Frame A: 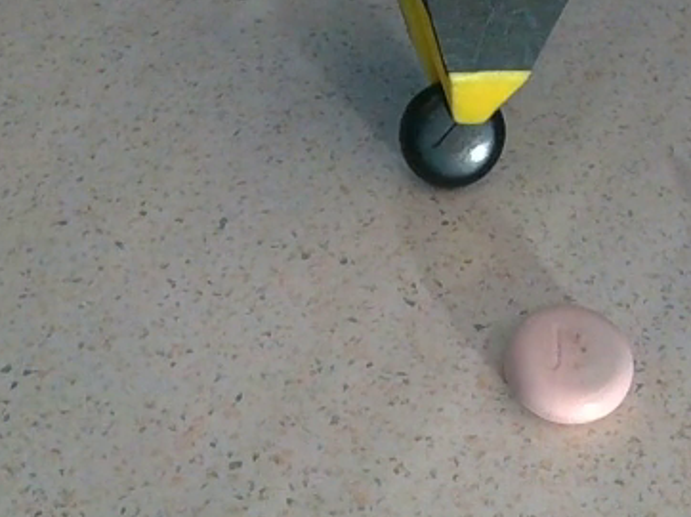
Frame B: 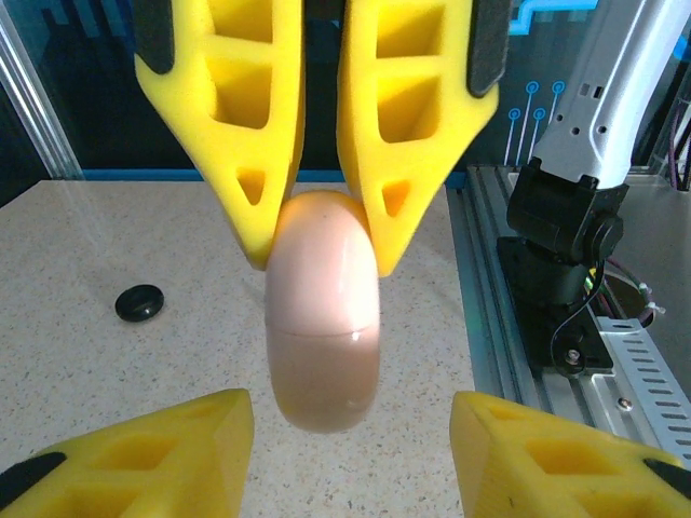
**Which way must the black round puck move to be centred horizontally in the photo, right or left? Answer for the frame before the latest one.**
left

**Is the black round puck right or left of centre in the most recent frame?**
left

